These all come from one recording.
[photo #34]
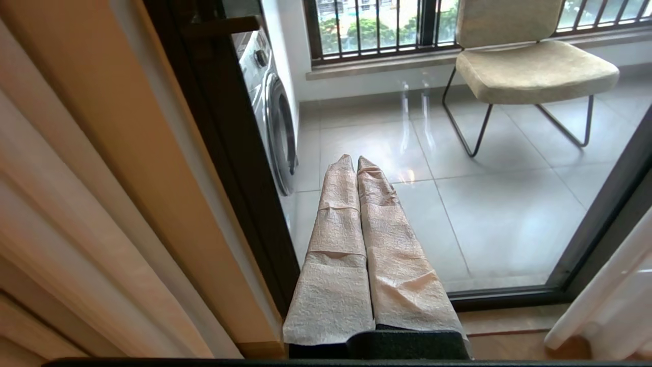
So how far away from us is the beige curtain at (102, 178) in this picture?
It's roughly 21.0 inches from the lens.

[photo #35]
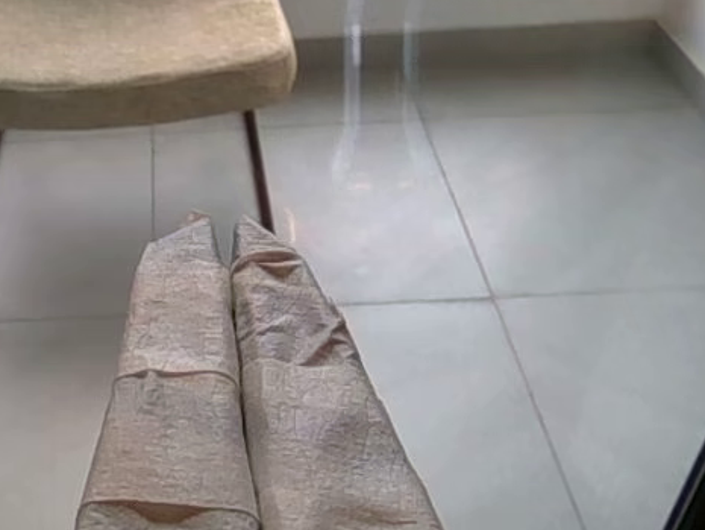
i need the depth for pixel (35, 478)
46.8 inches from the camera.

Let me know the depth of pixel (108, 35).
Close to 57.6 inches.

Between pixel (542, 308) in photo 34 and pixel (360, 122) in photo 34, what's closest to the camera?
That's pixel (542, 308) in photo 34.

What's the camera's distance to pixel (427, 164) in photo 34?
Somewhere near 62.7 inches.

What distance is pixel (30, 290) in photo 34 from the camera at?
Around 23.9 inches.

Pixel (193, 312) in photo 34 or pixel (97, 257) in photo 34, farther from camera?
Looks like pixel (193, 312) in photo 34.

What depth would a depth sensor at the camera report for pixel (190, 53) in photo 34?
It's about 20.9 inches away.

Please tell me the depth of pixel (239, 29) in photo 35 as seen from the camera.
It's about 58.8 inches away.

